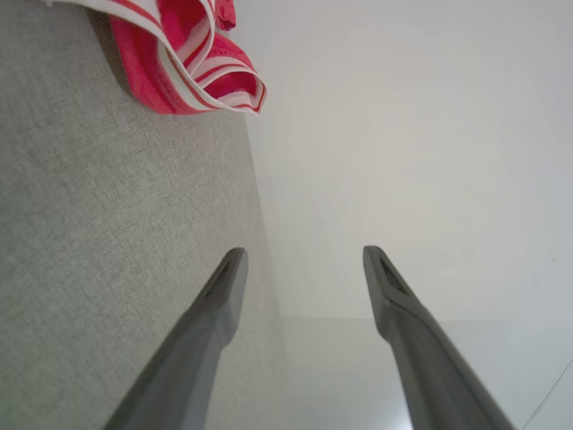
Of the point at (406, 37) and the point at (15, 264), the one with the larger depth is the point at (406, 37).
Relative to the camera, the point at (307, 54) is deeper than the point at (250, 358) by 134 millimetres.
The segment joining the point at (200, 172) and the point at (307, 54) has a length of 364 millimetres.
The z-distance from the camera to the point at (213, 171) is 264 millimetres.
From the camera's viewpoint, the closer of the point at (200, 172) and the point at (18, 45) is the point at (18, 45).
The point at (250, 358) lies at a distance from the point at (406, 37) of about 521 millimetres.
